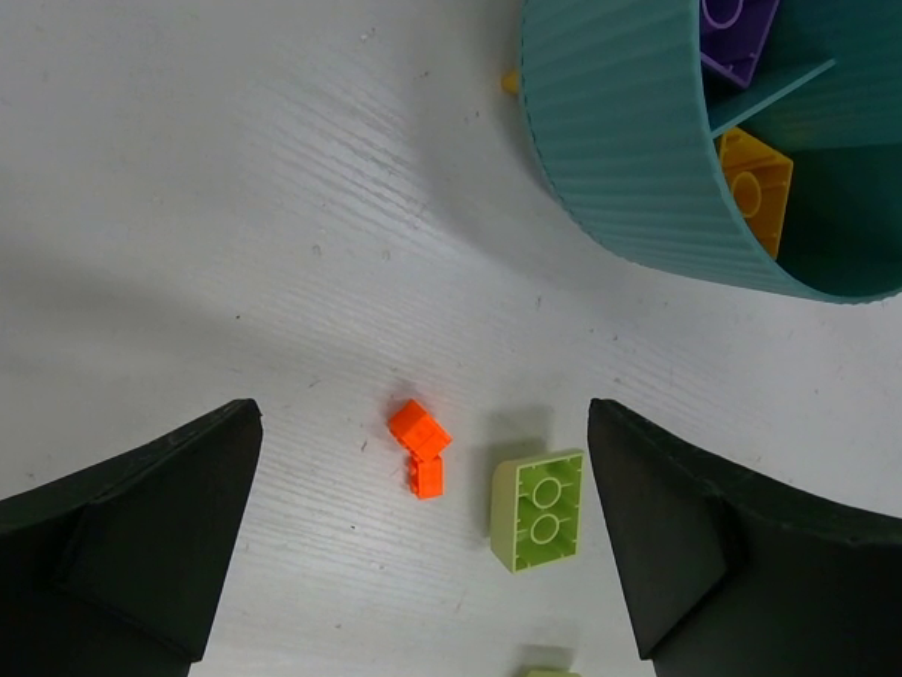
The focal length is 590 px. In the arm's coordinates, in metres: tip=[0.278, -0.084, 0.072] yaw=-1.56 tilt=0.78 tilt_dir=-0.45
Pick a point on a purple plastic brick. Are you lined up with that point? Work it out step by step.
Purple plastic brick: pixel (738, 11)
Where the gripper would land if it went straight down: (353, 360)
Gap right in the image ≈ 0.075 m
Gap up in the image ≈ 0.097 m
Image right, in the arm's axes = (cos(yaw), sin(yaw)) = (cos(-1.56), sin(-1.56)) = (0.011, -1.000)
Image up, in the arm's axes = (-sin(yaw), cos(yaw)) = (1.000, 0.011)
Move = gap right × image right + gap up × image up = 0.075 × (0.011, -1.000) + 0.097 × (1.000, 0.011) = (0.098, -0.074) m
Target = tip + move = (0.278, -0.084) + (0.098, -0.074) = (0.376, -0.158) m
Length of the move = √(0.098² + (-0.074)²) = 0.123 m
Lined up (within 0.02 m)? 0.123 ≥ 0.02, so no
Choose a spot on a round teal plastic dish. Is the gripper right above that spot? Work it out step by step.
Round teal plastic dish: pixel (622, 127)
Where the gripper would land if it went straight down: (353, 360)
Gap right in the image ≈ 0.056 m
Gap up in the image ≈ 0.071 m
Image right, in the arm's axes = (cos(yaw), sin(yaw)) = (cos(-1.56), sin(-1.56)) = (0.011, -1.000)
Image up, in the arm's axes = (-sin(yaw), cos(yaw)) = (1.000, 0.011)
Move = gap right × image right + gap up × image up = 0.056 × (0.011, -1.000) + 0.071 × (1.000, 0.011) = (0.072, -0.055) m
Target = tip + move = (0.278, -0.084) + (0.072, -0.055) = (0.350, -0.139) m
Length of the move = √(0.072² + (-0.055)²) = 0.091 m
Lined up (within 0.02 m)? 0.091 ≥ 0.02, so no
